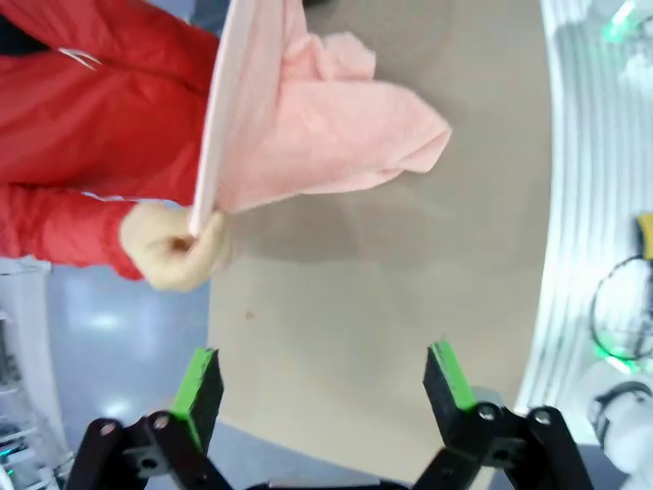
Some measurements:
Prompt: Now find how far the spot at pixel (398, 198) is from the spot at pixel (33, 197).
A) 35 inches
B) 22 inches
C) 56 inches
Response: B) 22 inches

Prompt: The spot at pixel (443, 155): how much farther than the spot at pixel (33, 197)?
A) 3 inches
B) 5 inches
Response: B) 5 inches

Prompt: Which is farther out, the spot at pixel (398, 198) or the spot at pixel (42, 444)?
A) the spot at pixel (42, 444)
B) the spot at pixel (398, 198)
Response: A) the spot at pixel (42, 444)

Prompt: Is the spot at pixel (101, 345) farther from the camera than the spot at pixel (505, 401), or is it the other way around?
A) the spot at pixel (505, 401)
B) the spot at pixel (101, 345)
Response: B) the spot at pixel (101, 345)

